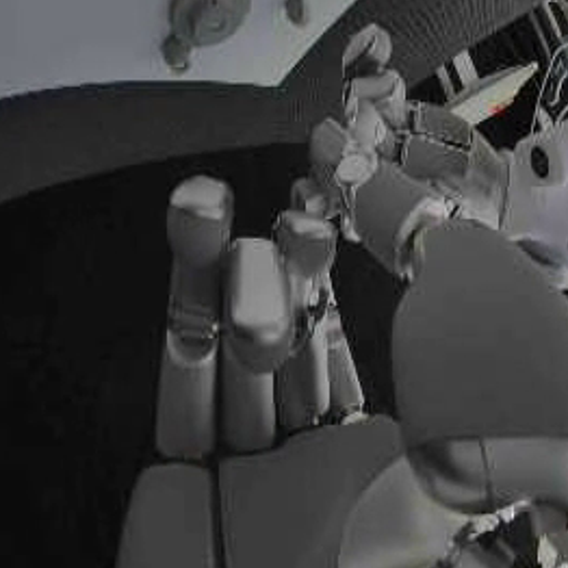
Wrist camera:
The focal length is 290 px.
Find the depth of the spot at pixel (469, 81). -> ~92.2 centimeters
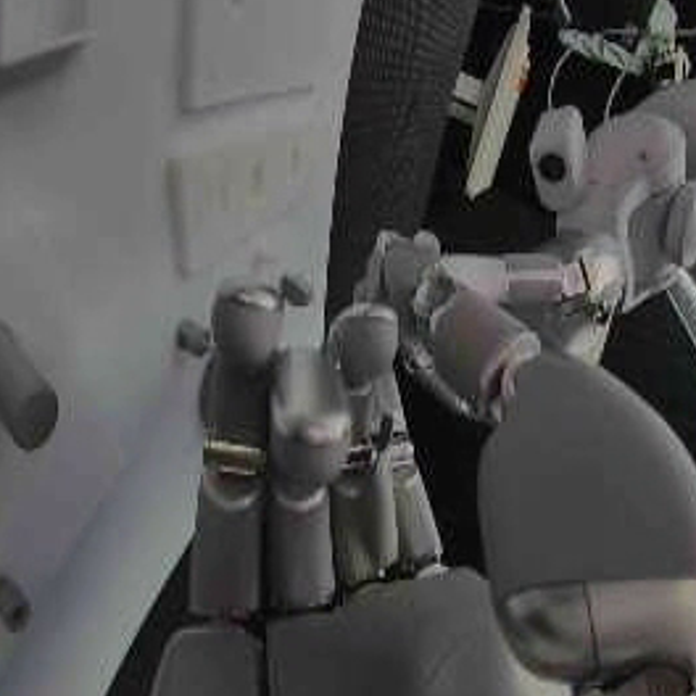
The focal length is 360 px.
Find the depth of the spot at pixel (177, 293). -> ~18.0 centimeters
